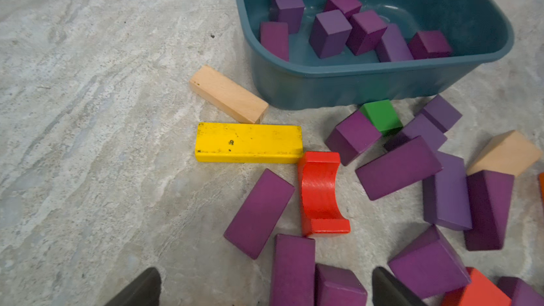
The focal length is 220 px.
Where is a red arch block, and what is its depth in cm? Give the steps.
Position in the image: (324, 221)
Edge pixels: (320, 152), (326, 235)
Size in the image = sqrt((326 - 320)^2 + (235 - 152)^2) = 83 px
True size: about 5.7 cm
Distance = focal length * true size / size in the image = 220 * 5.7 / 83 = 15.1 cm
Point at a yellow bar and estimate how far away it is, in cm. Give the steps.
Position in the image: (229, 142)
Edge pixels: (196, 141), (302, 143)
Size in the image = sqrt((302 - 196)^2 + (143 - 141)^2) = 106 px
True size: about 8.8 cm
Distance = focal length * true size / size in the image = 220 * 8.8 / 106 = 18.3 cm
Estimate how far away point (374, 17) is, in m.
0.237
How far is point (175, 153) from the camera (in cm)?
19.0
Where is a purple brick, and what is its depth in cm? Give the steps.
Position in the image: (252, 224)
Edge pixels: (243, 203), (276, 223)
Size in the image = sqrt((276 - 243)^2 + (223 - 203)^2) = 39 px
True size: about 2.8 cm
Distance = focal length * true size / size in the image = 220 * 2.8 / 39 = 15.8 cm
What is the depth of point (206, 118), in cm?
20.6
